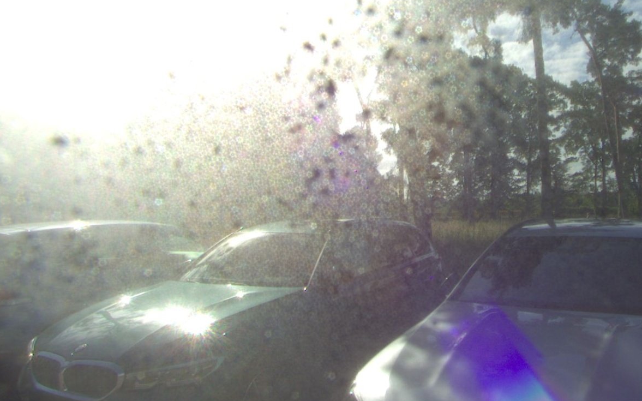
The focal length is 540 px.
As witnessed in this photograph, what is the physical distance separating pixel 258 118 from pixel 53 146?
17322 millimetres

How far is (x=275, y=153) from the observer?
25837mm

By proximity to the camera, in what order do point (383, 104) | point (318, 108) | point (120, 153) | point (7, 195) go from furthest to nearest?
point (7, 195), point (120, 153), point (318, 108), point (383, 104)

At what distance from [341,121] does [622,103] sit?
3723cm

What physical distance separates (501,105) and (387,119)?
3.89m

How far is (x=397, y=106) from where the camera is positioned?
956 cm

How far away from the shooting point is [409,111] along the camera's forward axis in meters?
9.33

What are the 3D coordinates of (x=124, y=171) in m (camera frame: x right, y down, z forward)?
(-10.24, -1.48, 29.99)

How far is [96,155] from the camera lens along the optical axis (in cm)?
3606

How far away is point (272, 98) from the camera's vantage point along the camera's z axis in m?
9.09

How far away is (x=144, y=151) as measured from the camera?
104 ft

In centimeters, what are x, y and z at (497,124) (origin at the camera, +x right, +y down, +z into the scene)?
(398, -166, 1173)

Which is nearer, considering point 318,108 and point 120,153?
point 318,108

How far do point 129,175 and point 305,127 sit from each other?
16624mm

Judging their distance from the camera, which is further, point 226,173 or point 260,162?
point 226,173

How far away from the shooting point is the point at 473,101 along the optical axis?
439 inches

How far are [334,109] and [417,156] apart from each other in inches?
499

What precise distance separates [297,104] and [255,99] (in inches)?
28.7

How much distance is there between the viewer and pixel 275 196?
26.7 meters

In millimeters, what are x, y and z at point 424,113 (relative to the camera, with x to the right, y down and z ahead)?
(1881, -1530, 9649)

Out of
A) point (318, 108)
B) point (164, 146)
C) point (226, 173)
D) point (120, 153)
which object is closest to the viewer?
point (318, 108)

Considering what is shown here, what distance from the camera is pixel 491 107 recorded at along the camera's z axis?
11.8 meters

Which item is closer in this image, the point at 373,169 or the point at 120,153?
the point at 373,169
